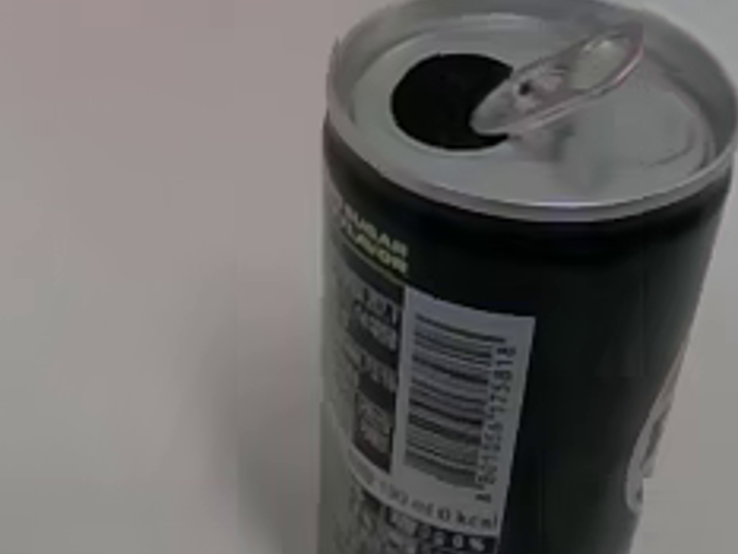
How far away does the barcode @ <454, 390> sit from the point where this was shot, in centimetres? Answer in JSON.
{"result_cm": 15.8}

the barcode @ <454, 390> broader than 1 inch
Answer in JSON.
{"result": false}

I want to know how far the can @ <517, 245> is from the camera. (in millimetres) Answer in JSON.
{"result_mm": 141}

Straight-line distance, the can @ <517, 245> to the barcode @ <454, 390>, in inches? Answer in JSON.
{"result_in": 1.0}

